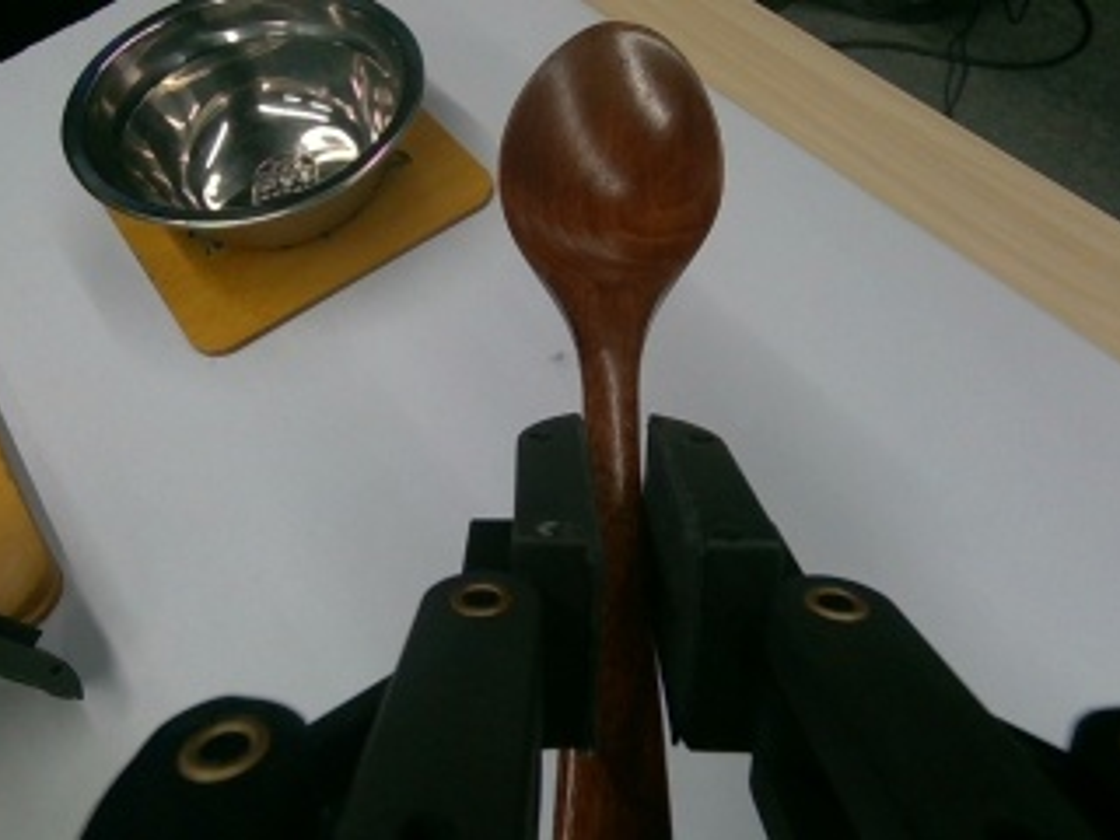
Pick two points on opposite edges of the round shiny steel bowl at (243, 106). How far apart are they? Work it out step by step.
Actual size ~ 13.1 cm
Edge pixels: (64, 124), (407, 124)
Apparent size = 407 - 64 = 343 px
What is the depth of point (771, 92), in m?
0.382
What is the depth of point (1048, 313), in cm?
28.9
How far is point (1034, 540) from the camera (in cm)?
24.7
